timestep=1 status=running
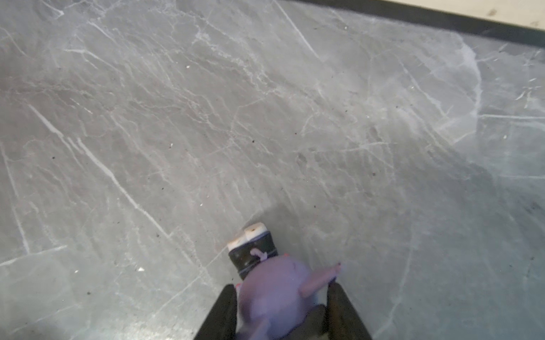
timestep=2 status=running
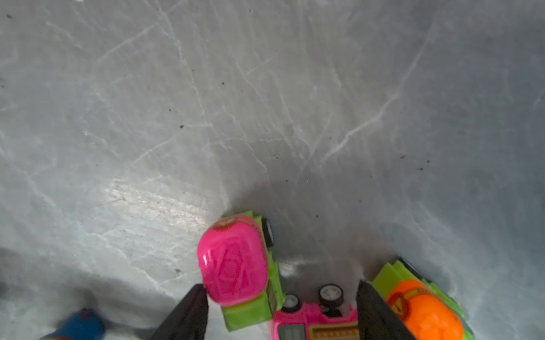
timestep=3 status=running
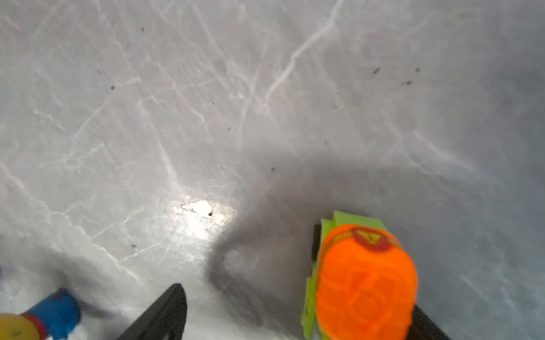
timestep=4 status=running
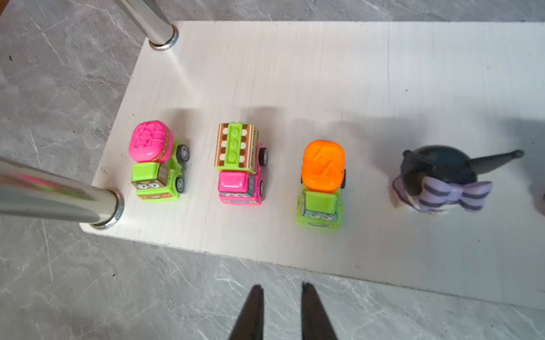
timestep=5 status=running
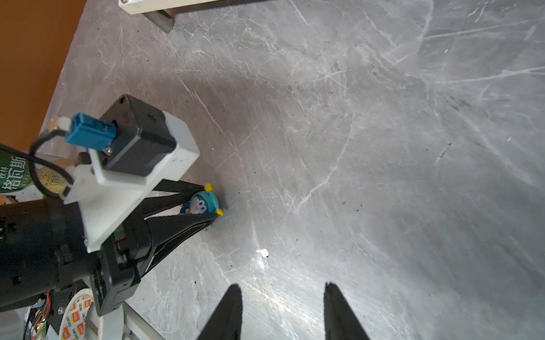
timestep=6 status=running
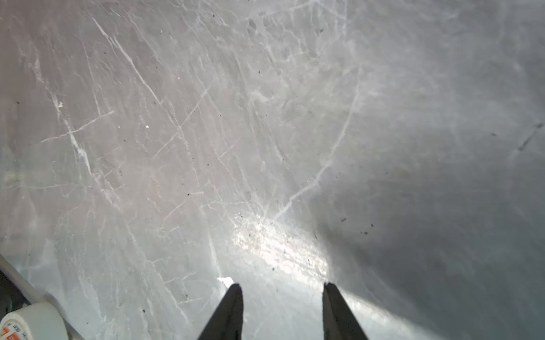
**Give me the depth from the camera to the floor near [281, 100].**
14.2 cm.

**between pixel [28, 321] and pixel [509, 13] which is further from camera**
Pixel [28, 321].

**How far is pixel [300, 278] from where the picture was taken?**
14.0 cm.

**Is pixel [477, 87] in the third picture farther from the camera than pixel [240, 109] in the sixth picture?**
No.

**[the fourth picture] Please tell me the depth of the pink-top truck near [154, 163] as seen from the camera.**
16.6 cm.

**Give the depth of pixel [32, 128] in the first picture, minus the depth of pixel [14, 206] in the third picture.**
3.0 cm.

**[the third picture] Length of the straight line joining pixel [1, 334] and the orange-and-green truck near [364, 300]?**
14.1 cm.

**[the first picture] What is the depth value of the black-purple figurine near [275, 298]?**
9.5 cm.

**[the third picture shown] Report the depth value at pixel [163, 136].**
10.7 cm.

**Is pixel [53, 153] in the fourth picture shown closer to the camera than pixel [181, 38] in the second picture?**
No.

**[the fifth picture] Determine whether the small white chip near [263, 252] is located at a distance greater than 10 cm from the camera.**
Yes.

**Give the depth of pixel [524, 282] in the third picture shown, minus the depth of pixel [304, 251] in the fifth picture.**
-12.5 cm.

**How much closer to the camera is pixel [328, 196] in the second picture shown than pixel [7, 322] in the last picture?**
13.8 cm.

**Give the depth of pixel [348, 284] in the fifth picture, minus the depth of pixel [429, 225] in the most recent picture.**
8.1 cm.

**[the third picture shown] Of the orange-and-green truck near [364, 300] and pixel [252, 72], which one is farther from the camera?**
Pixel [252, 72].

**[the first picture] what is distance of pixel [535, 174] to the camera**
14.9 cm.

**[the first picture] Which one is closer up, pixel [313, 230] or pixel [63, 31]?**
Pixel [313, 230].

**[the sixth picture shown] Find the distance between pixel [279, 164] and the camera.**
14.4 cm.

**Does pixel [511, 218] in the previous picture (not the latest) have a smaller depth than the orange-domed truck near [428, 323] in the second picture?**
No.

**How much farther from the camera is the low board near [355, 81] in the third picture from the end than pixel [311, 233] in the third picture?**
9.0 cm.

